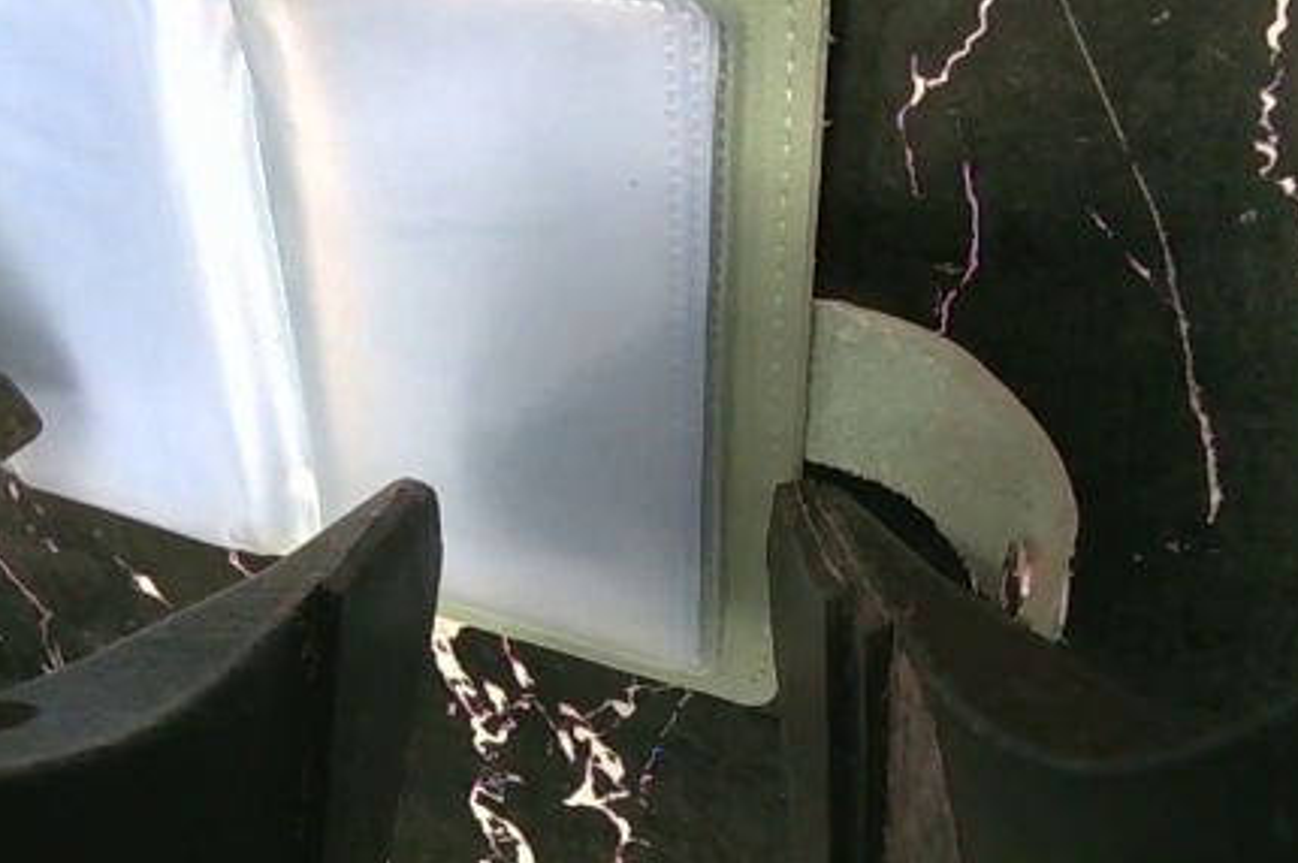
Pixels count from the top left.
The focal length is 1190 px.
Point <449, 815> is 0.0cm above the table.
